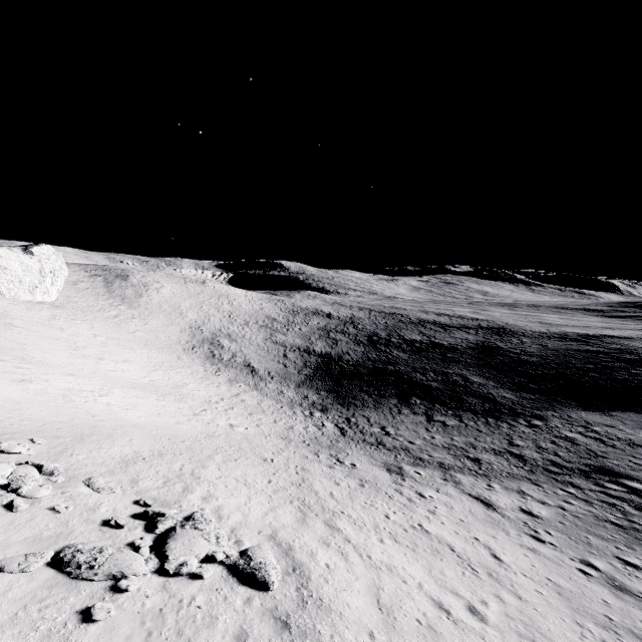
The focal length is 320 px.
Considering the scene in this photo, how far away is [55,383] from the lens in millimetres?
21016

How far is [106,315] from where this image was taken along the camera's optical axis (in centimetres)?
5025

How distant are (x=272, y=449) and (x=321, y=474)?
549 centimetres

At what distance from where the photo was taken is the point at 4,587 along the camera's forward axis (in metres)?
7.16

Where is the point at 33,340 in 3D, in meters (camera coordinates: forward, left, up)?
(28.11, 25.17, -1.71)

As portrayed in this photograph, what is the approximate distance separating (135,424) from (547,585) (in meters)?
21.9

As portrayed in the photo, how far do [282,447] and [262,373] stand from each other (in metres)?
25.6

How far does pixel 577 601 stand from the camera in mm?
10516

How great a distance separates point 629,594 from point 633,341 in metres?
67.0

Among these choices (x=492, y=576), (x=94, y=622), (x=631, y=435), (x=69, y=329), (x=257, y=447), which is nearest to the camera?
(x=94, y=622)

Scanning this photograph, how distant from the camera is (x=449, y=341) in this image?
67.1 m

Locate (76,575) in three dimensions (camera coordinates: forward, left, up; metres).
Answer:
(7.95, 6.05, -6.30)

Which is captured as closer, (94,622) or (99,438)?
(94,622)

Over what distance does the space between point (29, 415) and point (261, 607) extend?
15396 millimetres

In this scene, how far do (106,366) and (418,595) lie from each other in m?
31.7

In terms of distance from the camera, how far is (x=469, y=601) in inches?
395

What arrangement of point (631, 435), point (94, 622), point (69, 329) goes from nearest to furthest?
point (94, 622)
point (631, 435)
point (69, 329)

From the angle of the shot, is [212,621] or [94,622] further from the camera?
[212,621]

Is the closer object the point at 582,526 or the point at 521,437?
the point at 582,526

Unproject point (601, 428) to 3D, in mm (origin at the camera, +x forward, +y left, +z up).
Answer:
(29781, -26012, -10005)

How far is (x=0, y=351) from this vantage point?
22.0m

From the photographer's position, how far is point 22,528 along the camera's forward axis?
9.18 meters

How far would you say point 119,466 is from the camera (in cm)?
1462
